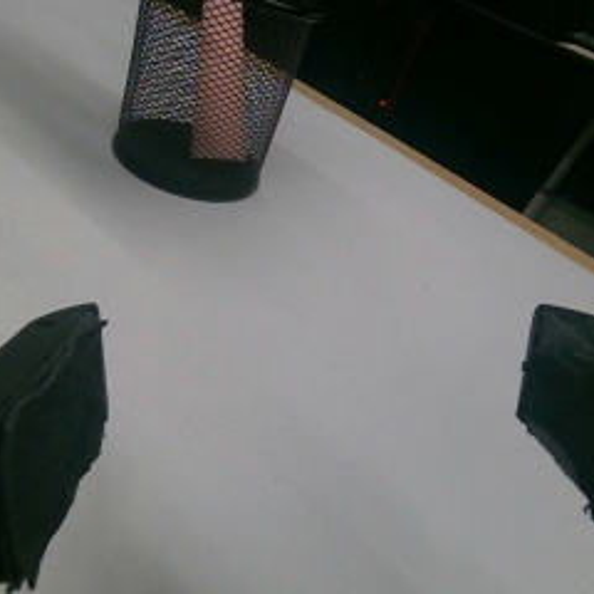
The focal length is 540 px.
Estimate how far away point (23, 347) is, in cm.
7.7
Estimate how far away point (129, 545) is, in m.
0.133
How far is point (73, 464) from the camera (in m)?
0.080
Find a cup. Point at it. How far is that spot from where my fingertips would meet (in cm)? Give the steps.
Where the fingertips would meet: pixel (308, 328), depth ≈ 11.2 cm
Cup: pixel (206, 100), depth ≈ 24.8 cm
Ahead = object depth − fingertip depth = 24.8 − 11.2 = 13.6 cm
Right of the fingertips ≈ -3.6 cm
Down from the fingertips ≈ -9.7 cm
Straight-line distance = √(ahead² + right² + down²) = √(13.6² + (-3.6)² + (-9.7)²) = 17.1 cm
